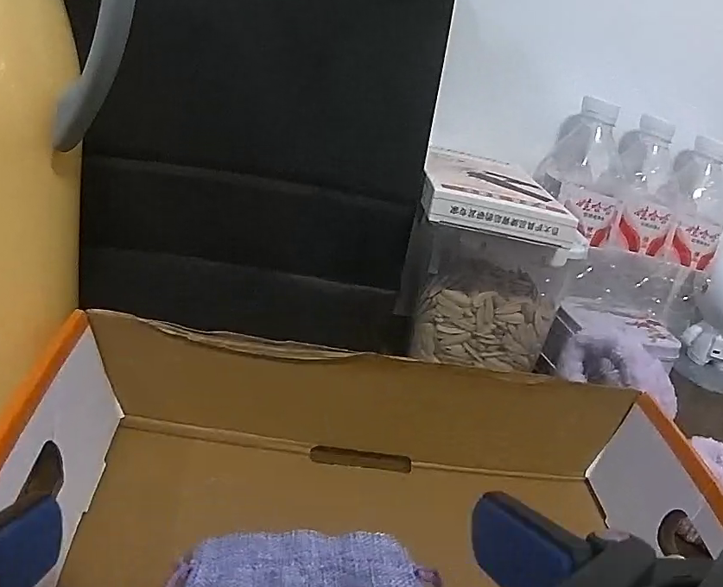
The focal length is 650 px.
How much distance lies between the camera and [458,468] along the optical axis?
37.2 cm

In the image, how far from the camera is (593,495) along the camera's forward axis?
37.4cm

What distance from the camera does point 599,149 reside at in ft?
1.70

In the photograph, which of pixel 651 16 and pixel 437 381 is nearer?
pixel 437 381

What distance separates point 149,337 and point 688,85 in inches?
20.51

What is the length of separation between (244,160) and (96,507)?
0.784ft

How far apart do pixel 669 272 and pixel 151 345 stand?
456 millimetres

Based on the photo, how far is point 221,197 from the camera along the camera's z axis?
0.42 meters

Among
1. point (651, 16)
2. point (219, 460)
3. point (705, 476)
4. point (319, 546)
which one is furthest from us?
point (651, 16)

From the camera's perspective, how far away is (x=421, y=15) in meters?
0.38

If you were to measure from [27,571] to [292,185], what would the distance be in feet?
1.11

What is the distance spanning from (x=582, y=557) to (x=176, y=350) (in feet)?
0.87

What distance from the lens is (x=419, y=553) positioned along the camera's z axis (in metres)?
0.30

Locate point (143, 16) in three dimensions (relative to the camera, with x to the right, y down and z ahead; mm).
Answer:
(-135, -183, 375)

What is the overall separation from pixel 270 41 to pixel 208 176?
0.10 m

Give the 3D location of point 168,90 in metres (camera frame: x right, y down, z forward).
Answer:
(-0.122, -0.135, 0.394)

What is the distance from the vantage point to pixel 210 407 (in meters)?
0.34

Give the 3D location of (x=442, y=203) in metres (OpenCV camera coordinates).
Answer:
(0.050, -0.055, 0.389)

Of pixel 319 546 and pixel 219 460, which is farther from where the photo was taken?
pixel 219 460

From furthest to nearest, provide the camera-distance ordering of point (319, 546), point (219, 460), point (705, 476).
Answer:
point (219, 460) > point (705, 476) > point (319, 546)

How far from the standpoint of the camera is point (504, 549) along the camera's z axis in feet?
0.41

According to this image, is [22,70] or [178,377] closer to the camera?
[22,70]

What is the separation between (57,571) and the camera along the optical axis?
231 mm
